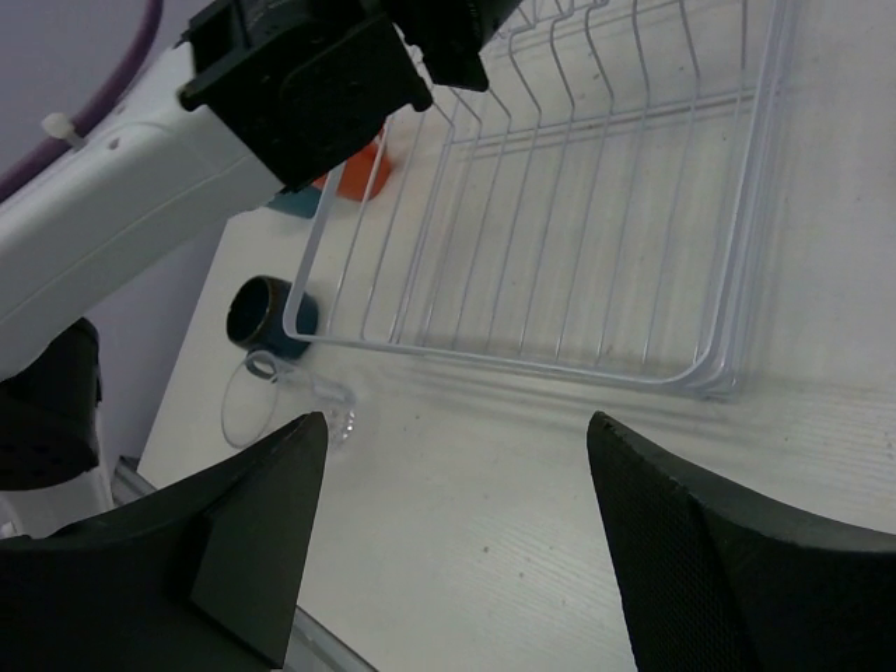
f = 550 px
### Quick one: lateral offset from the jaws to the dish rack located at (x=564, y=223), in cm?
8.1 centimeters right.

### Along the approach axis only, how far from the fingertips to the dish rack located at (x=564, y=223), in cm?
Approximately 25.5 centimeters.

